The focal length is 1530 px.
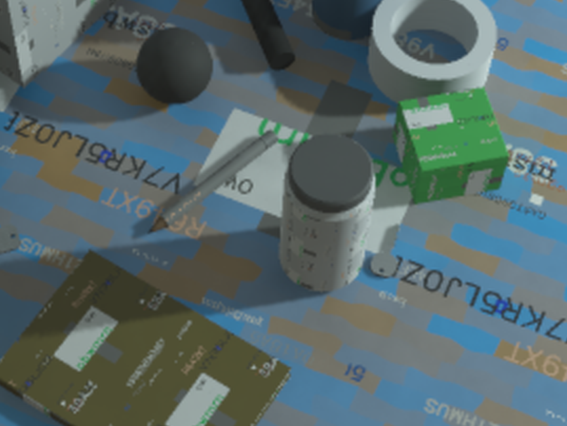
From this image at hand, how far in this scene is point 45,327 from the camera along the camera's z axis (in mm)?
1211

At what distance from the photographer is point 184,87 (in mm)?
1300

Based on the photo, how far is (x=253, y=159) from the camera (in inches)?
51.54

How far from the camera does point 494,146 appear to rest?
1.27m

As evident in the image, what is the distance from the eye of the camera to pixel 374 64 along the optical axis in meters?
1.35

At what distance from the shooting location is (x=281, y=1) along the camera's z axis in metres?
1.41

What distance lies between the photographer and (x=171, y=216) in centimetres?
127.0

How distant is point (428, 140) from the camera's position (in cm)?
126.9
